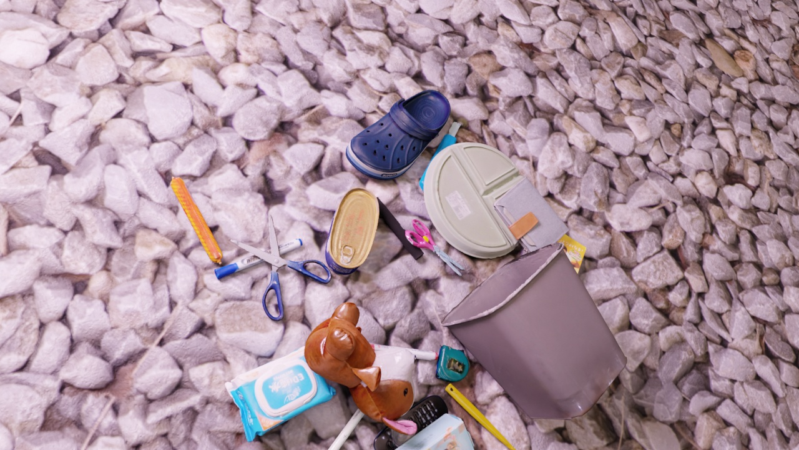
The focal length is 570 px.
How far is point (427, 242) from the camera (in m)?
1.016
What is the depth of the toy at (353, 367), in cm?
83.3
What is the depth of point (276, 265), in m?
0.904
